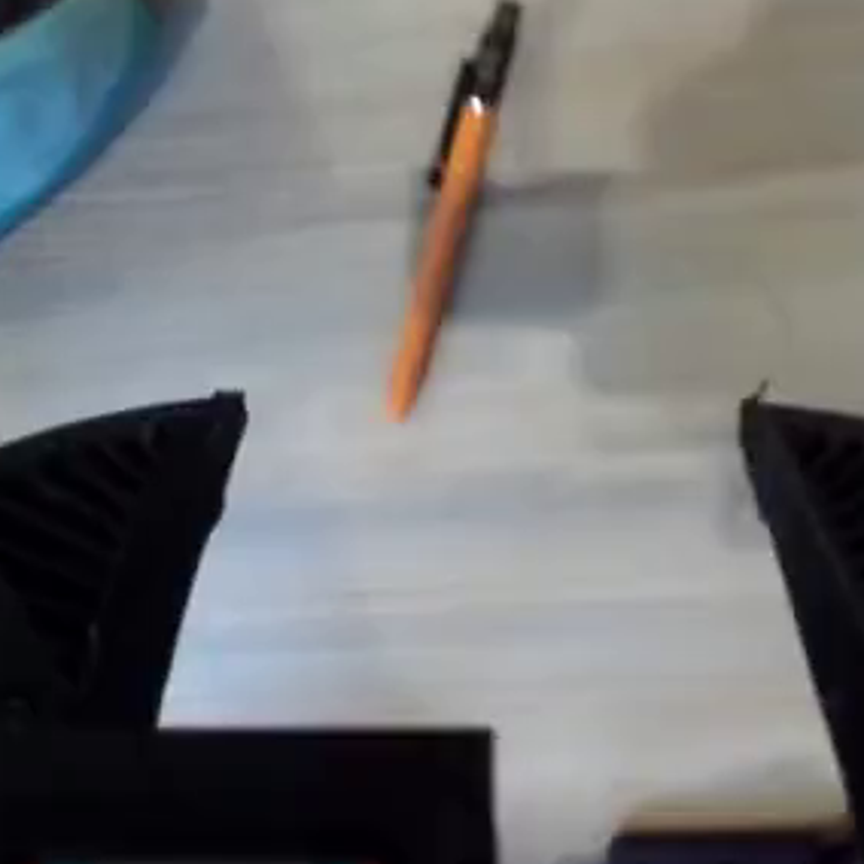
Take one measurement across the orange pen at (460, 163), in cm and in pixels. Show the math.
Real size ≈ 14.2 cm
Opposite edges: (398, 419), (500, 2)
Size in the image = √((500 - 398)² + (419 - 2)²) = 429 px
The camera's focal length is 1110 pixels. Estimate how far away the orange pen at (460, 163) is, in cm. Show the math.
Distance from the camera = focal length · real size / size in the image = 1110 · 14.2 / 429 = 36.7 cm
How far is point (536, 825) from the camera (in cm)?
42.5
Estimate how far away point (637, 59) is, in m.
0.346
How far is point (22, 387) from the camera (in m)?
0.408
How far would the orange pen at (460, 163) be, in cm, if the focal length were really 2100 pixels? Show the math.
Distance from the camera = focal length · real size / size in the image = 2100 · 14.2 / 429 = 69.5 cm
